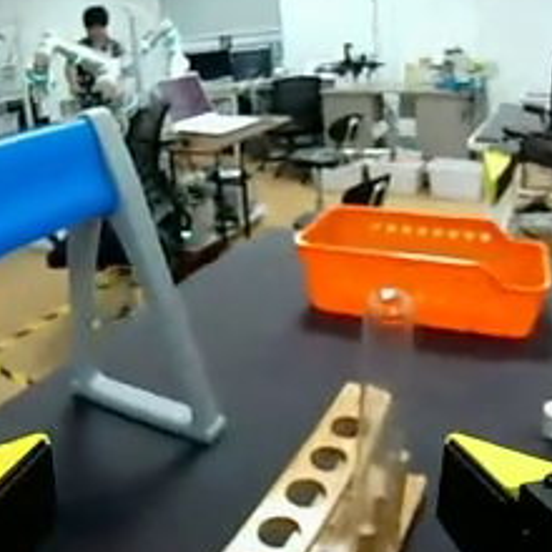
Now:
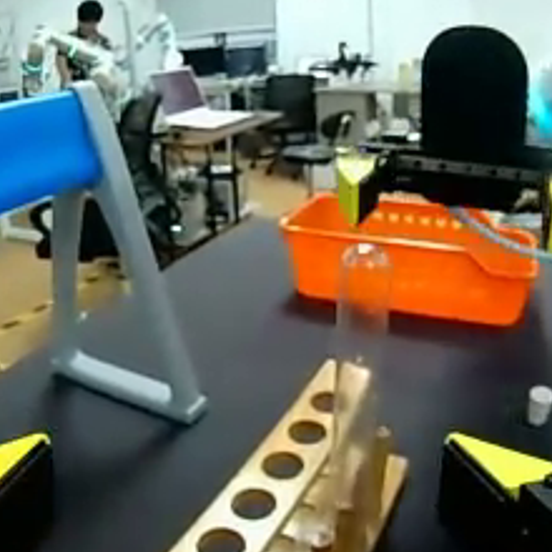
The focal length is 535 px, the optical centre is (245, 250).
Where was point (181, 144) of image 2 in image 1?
[190, 150]
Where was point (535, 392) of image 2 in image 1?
[549, 407]
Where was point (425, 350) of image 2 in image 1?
[439, 363]
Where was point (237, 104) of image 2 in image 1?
[244, 108]
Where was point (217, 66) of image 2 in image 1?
[222, 69]
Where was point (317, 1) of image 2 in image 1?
[321, 1]
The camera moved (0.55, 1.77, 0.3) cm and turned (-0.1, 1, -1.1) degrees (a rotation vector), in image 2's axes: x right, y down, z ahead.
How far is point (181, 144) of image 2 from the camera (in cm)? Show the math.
In image 1: (190, 150)
Lens distortion: small
With the camera's turn undone = (190, 150) rotated by (0.1, -1, 1.1) degrees = (182, 148)
Shift in y = 148 - 144 = 4 px, too small to triangulate
Depth by eye ≈ 204.3 cm
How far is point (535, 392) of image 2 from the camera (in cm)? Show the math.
In image 1: (549, 407)
Lens distortion: too large to triangulate
Depth by eye ≈ 38.2 cm
